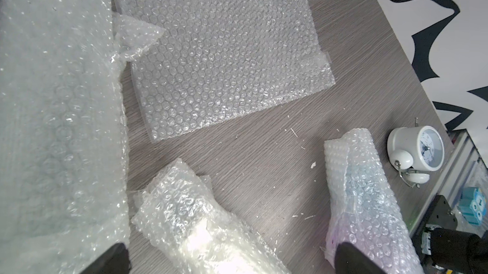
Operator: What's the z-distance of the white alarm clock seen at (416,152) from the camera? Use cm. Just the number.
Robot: 36.2
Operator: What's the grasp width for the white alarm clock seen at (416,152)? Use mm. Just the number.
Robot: 98
